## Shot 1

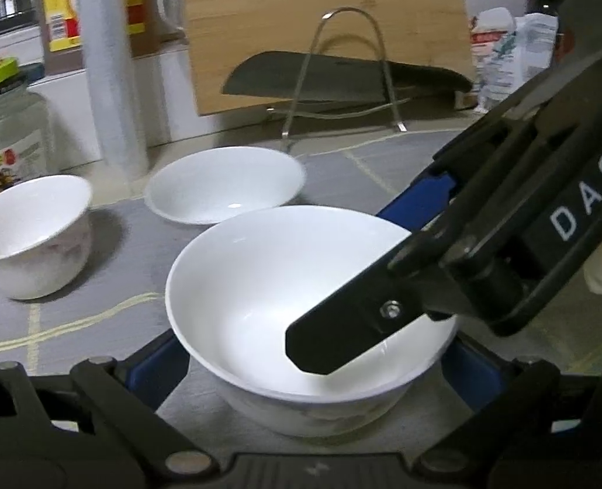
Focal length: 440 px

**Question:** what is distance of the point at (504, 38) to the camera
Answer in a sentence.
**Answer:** It's 491 mm away.

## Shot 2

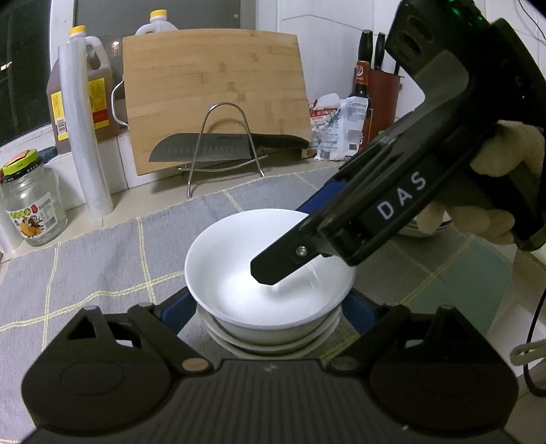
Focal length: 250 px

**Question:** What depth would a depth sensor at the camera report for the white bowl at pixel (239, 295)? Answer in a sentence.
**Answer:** The white bowl at pixel (239, 295) sits about 181 mm away.

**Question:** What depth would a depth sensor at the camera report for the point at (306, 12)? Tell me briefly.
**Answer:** About 434 mm.

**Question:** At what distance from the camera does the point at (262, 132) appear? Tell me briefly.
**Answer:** 446 mm from the camera.

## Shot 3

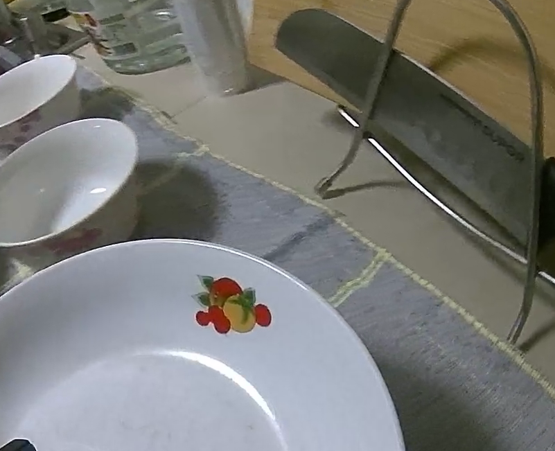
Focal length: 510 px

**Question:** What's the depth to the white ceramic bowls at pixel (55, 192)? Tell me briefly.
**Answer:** Estimated at 321 mm.

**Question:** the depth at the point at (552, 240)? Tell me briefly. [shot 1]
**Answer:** Looks like 72 mm.

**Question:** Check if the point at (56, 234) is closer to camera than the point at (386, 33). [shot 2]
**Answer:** yes

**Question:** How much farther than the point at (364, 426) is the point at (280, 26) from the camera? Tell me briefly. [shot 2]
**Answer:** Approximately 468 mm.

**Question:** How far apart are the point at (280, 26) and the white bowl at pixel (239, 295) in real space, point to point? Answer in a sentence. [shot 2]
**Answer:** The distance is about 659 mm.

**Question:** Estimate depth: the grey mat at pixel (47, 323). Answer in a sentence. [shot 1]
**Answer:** I'd estimate 245 mm.

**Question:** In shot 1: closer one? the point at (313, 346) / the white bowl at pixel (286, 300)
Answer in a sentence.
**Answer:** It looks like the point at (313, 346) is nearer.

